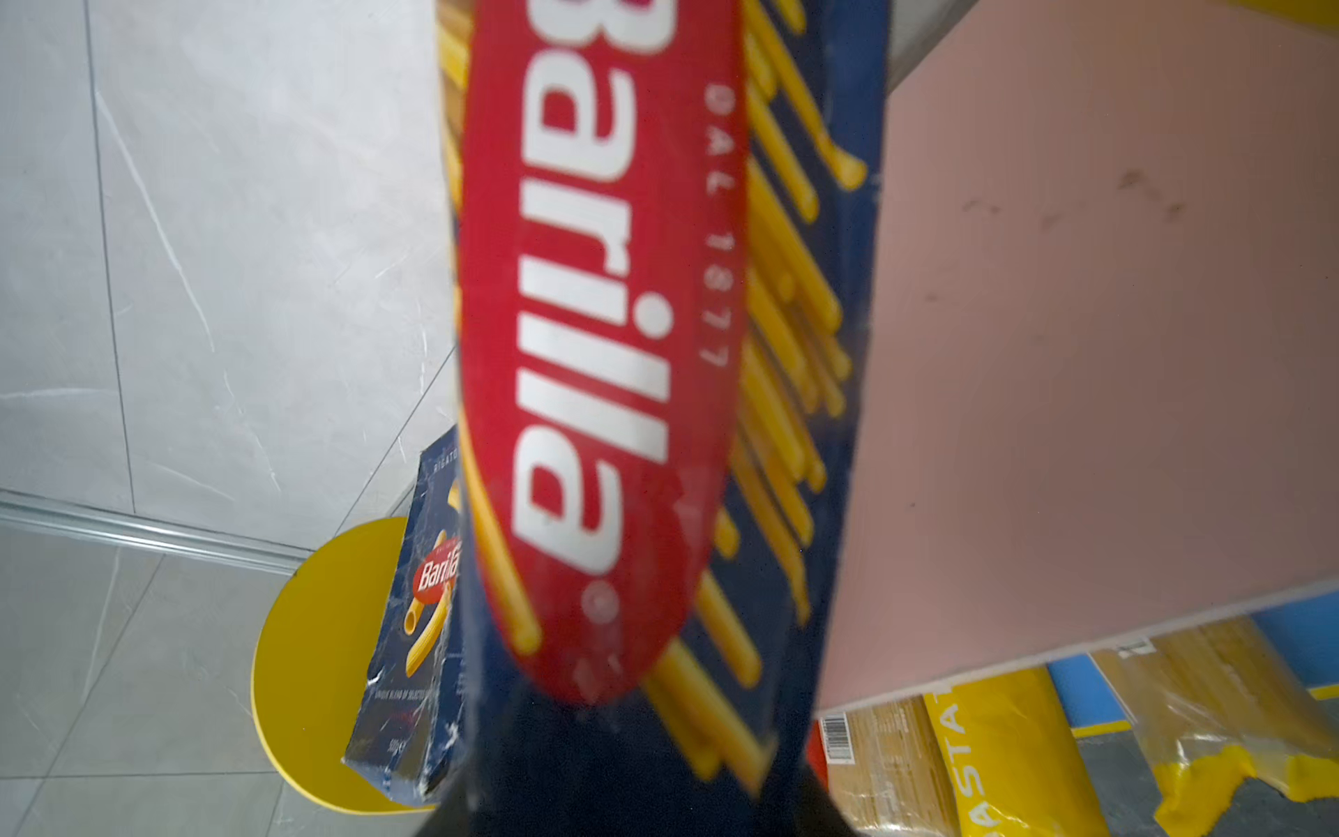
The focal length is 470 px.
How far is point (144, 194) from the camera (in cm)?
33.4
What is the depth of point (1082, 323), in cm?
12.4
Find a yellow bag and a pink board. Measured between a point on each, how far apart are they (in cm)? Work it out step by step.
Yellow bag: at (1006, 739), depth ≈ 27.6 cm
Pink board: at (1099, 448), depth ≈ 11.3 cm
Difference across the image ≈ 20.0 cm
Depth difference = 27.6 - 11.3 = 16.3 cm
Distance = sqrt(difference across the image^2 + depth difference^2) = sqrt(20.0^2 + 16.3^2) = 25.8 cm
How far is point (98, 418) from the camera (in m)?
0.527
